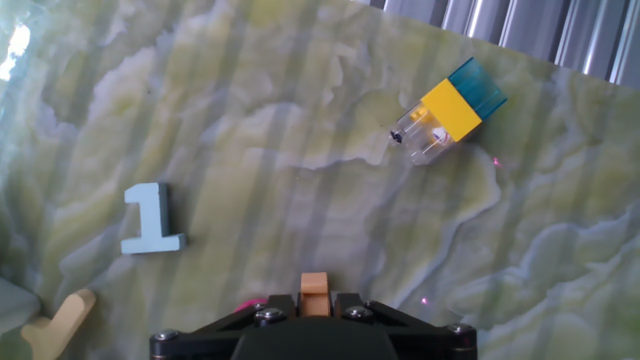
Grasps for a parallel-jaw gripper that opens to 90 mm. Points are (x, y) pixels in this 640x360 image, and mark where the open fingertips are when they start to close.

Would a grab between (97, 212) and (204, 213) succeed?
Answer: Yes

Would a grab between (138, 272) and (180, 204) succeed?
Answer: No

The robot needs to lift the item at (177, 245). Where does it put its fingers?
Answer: [[144, 166], [169, 268]]

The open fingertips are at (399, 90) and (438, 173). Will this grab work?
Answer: Yes

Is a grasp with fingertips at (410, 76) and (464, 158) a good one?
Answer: Yes

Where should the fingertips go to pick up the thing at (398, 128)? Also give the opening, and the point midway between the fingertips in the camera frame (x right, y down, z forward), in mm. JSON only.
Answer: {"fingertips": [[409, 83], [465, 151]], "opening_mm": 54, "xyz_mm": [71, -36, 280]}

